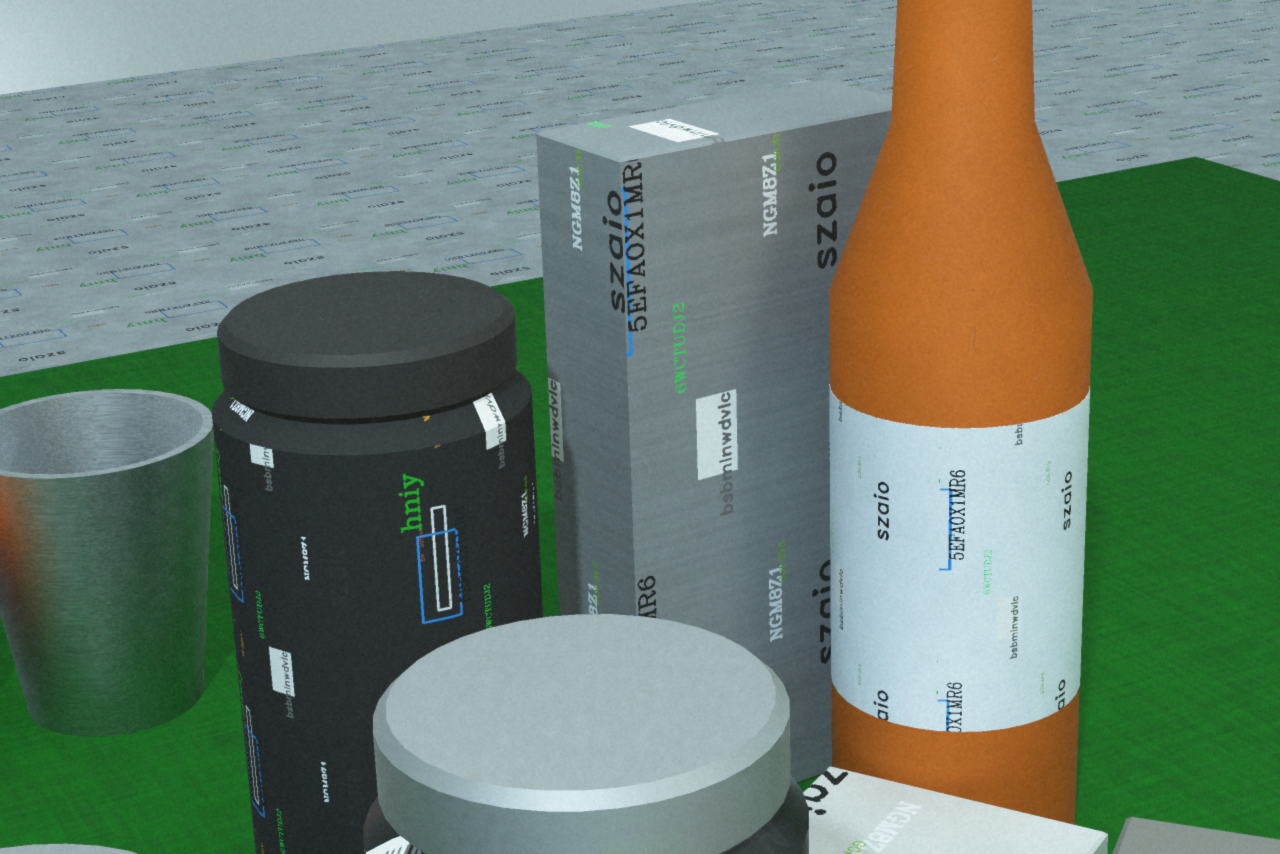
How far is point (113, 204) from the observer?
13.318ft

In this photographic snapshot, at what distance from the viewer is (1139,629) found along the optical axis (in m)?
0.698

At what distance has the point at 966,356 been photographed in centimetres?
52.5

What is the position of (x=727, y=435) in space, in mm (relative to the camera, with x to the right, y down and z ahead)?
(21, 2, 572)

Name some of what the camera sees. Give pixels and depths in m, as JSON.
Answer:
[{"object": "cup", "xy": [106, 556], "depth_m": 0.631}]

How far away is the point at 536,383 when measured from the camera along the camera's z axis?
921mm

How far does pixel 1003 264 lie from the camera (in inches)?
20.59

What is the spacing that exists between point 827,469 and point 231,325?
6.32 inches

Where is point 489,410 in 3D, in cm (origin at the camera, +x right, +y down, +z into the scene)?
(-3.2, -0.3, 50.5)

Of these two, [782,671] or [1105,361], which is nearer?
[782,671]

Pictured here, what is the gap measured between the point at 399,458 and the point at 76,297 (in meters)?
3.165

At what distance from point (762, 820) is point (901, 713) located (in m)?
0.228

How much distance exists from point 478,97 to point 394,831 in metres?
4.481

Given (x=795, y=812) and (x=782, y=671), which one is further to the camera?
(x=782, y=671)

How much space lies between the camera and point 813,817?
1.807 feet

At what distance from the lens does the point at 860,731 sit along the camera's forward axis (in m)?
0.570

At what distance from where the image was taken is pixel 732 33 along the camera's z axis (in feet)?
17.366

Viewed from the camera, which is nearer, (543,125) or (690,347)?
(690,347)
